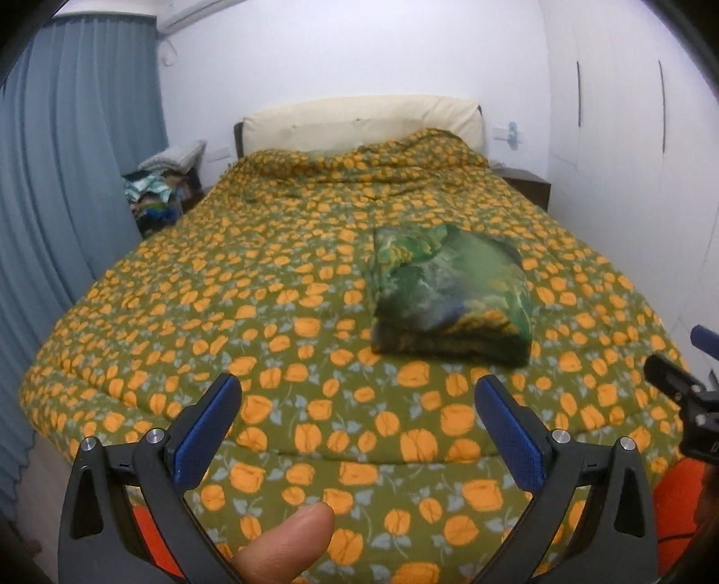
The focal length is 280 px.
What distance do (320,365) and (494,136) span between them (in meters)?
2.00

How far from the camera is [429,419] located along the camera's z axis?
12.52 inches

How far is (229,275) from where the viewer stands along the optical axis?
0.66 m

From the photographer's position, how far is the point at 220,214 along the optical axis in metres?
1.15

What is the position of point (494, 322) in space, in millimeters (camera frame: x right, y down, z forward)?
(180, 32, 332)

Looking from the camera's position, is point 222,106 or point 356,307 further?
point 222,106

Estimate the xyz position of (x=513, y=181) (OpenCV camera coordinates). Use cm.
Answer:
(97.7, -73.0, 142.2)

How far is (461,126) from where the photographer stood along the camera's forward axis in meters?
1.40

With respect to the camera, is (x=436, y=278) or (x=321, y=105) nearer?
(x=436, y=278)

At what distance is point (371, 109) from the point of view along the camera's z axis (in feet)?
4.68

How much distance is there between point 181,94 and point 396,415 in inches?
99.96

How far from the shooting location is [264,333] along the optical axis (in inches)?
18.59

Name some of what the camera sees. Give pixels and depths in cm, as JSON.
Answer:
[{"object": "olive quilt", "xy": [224, 314], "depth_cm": 52.4}, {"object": "green patterned garment", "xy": [449, 292], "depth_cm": 36.3}, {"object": "dark nightstand", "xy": [530, 184], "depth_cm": 141.2}, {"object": "cream headboard", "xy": [359, 120], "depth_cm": 145.1}]

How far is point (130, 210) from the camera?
1.32 metres

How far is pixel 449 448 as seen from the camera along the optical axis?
0.930 ft

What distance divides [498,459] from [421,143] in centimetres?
155.0

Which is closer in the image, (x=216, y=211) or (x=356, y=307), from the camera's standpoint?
(x=356, y=307)

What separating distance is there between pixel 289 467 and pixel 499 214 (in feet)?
3.15
